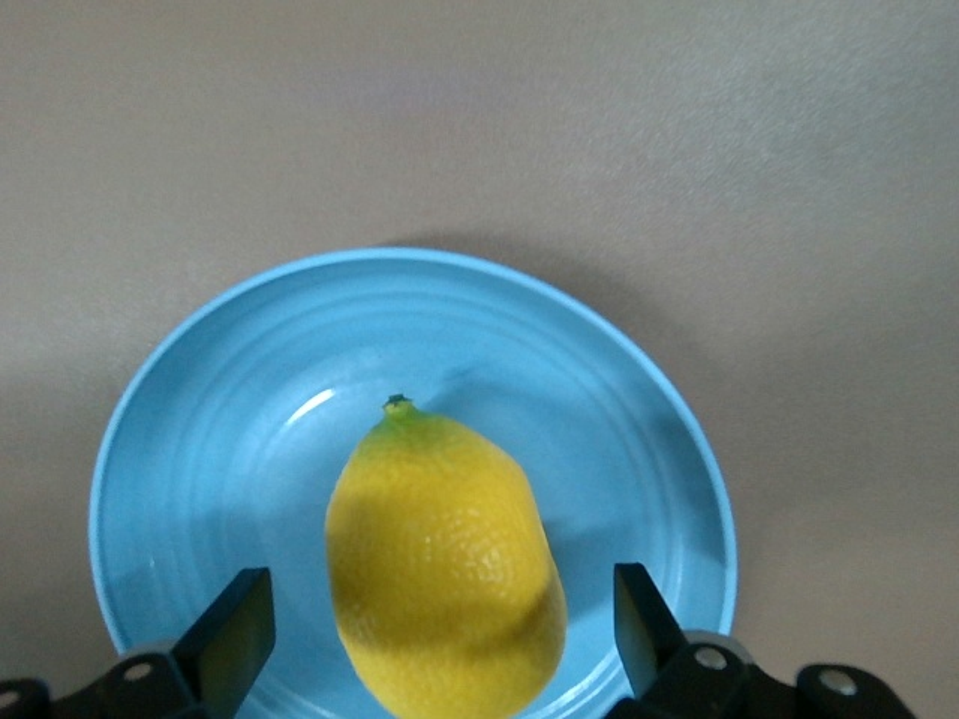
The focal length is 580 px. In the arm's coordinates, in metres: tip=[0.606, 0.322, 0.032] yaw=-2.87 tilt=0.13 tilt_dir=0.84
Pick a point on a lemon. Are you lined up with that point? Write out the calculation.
Lemon: at (442, 560)
Going straight down, the gripper lands at: (444, 572)
Offset right in the image ≈ 0.005 m
Offset up in the image ≈ 0.020 m
Image right, in the arm's axes = (cos(yaw), sin(yaw)) = (cos(-2.87), sin(-2.87)) = (-0.963, -0.268)
Image up, in the arm's axes = (-sin(yaw), cos(yaw)) = (0.268, -0.963)
Move = offset right × image right + offset up × image up = 0.005 × (-0.963, -0.268) + 0.020 × (0.268, -0.963) = (0.001, -0.021) m
New position = tip + move = (0.606, 0.322) + (0.001, -0.021) = (0.607, 0.301) m
Distance to move = √(0.001² + (-0.021)²) = 0.021 m
Lined up (within 0.02 m)? 0.021 ≥ 0.02, so no
